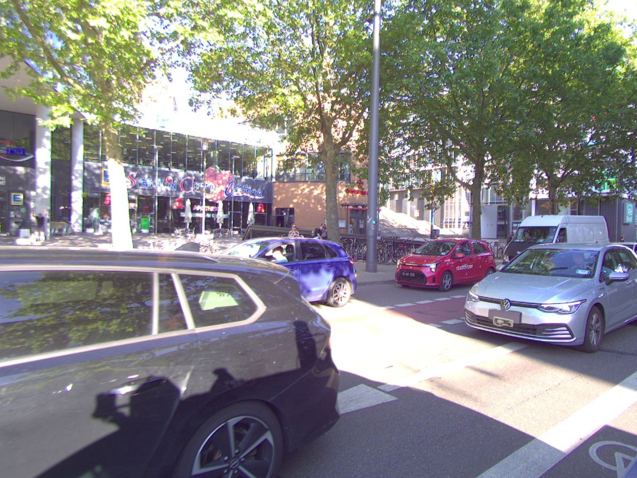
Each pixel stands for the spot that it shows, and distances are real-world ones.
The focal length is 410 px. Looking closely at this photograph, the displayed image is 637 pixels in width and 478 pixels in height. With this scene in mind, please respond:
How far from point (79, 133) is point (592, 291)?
127ft

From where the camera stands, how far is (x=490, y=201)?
70.1m

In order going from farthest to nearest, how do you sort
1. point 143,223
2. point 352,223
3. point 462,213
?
point 462,213 > point 352,223 > point 143,223

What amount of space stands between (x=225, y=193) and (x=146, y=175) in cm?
789

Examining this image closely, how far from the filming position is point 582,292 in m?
5.35

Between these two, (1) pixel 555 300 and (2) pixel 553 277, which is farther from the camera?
(2) pixel 553 277

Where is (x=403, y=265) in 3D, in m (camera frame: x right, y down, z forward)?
(2.49, 0.74, 11.94)

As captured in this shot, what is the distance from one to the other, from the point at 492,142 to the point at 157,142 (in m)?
37.8

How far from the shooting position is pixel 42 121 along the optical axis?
1119cm

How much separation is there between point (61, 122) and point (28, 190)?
22842 mm

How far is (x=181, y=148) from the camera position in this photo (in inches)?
1932

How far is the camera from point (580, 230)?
16.3 m

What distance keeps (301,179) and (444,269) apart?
115 ft

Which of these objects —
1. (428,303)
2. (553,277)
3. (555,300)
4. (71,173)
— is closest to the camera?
(555,300)

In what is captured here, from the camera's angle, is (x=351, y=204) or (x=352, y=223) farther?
(x=352, y=223)

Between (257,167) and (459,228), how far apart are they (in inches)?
1555

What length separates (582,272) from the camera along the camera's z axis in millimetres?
5760

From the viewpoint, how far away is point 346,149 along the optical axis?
18.2 meters

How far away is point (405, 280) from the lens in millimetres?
11868

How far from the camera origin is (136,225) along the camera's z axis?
128ft

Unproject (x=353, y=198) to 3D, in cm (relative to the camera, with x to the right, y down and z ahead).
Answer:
(392, -432, 4544)

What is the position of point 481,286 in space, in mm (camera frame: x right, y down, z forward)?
(2503, 691, 6222)

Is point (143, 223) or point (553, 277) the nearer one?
point (553, 277)
